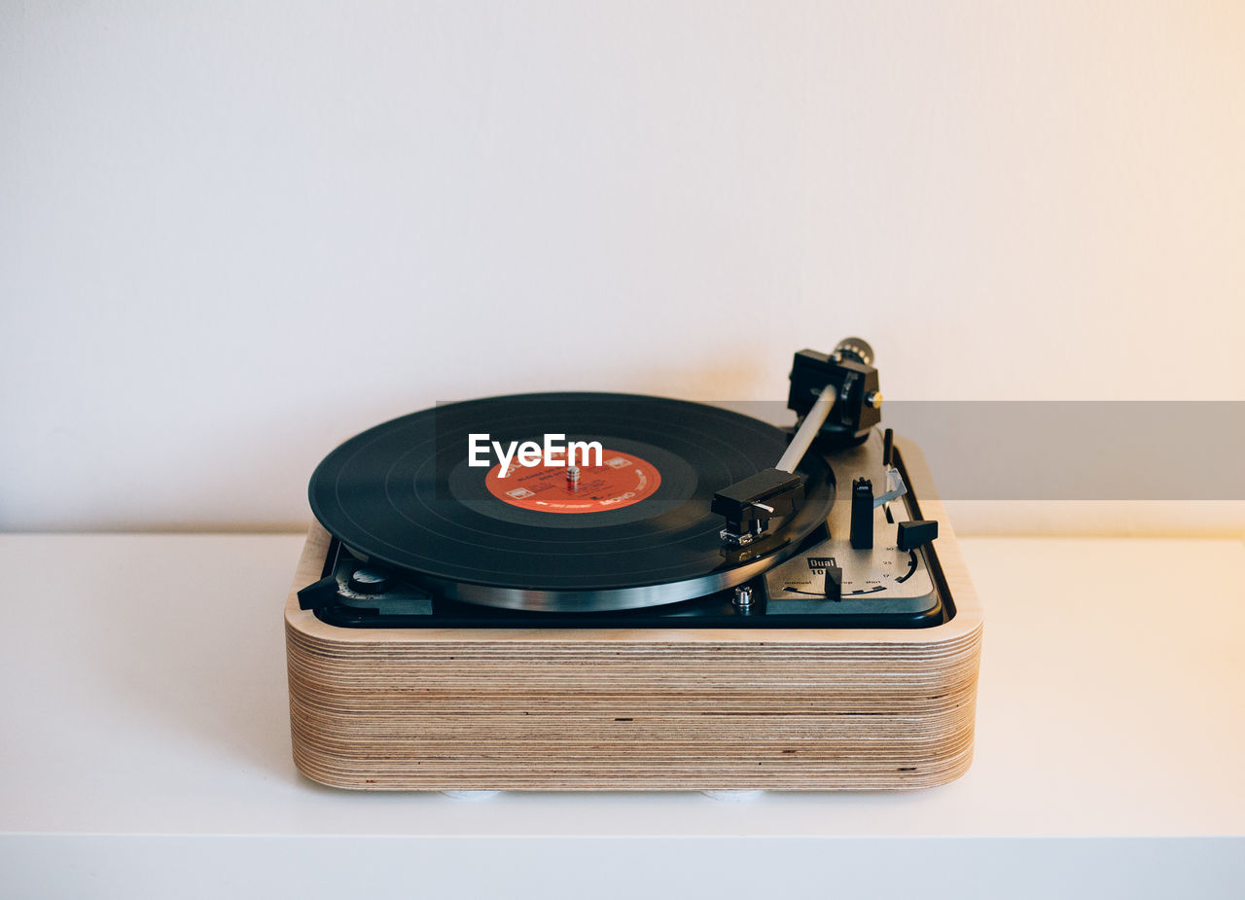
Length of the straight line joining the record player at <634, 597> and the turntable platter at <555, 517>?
0.3 feet

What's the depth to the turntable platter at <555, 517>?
3.4 feet

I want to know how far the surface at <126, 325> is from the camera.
4.2 feet

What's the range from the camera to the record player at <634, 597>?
3.1 feet

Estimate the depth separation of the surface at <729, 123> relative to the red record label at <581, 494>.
0.6 feet

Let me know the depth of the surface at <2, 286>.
4.2 feet

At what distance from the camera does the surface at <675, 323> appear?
4.3 feet

